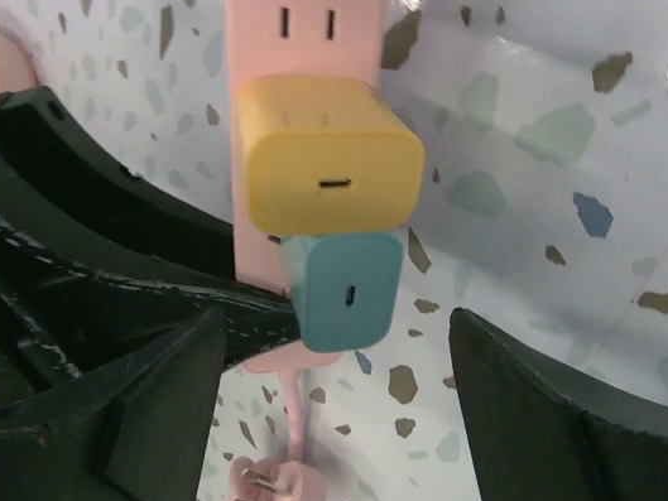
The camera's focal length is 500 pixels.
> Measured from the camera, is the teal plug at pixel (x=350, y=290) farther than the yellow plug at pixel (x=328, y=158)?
Yes.
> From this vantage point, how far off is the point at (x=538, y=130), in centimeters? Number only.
16.0
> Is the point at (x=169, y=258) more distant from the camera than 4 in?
Yes.
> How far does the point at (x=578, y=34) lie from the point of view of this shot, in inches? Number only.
5.8
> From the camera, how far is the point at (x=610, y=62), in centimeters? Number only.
14.4
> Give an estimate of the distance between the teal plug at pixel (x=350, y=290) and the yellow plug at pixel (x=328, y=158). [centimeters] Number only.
4.0
